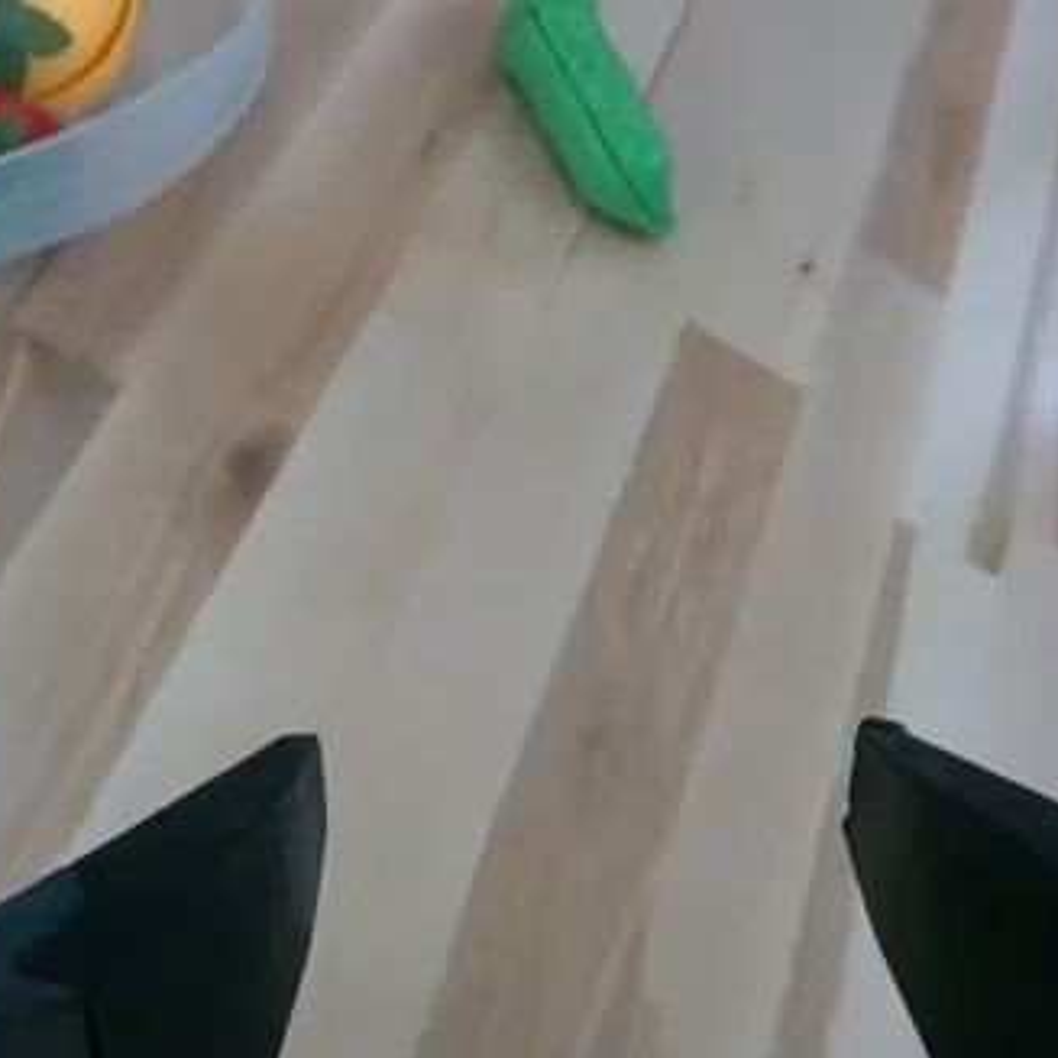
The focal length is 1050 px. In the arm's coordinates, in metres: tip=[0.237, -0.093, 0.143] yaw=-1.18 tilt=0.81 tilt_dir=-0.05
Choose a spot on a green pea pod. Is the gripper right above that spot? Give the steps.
Green pea pod: at (577, 82)
Spot straight below the gripper: (260, 896)
Offset right in the picture: about 0.070 m
Offset up in the picture: about 0.239 m
Picture right, in the arm's axes = (cos(yaw), sin(yaw)) = (cos(-1.18), sin(-1.18)) = (0.381, -0.925)
Picture up, in the arm's axes = (-sin(yaw), cos(yaw)) = (0.925, 0.381)
Move = offset right * picture right + offset up * picture up = 0.070 * (0.381, -0.925) + 0.239 * (0.925, 0.381) = (0.248, 0.026) m
Goal = tip + move = (0.237, -0.093) + (0.248, 0.026) = (0.485, -0.067) m
Length of the move = sqrt(0.248^2 + 0.026^2) = 0.249 m
Lined up (within 0.02 m)? 0.249 >= 0.02, so no
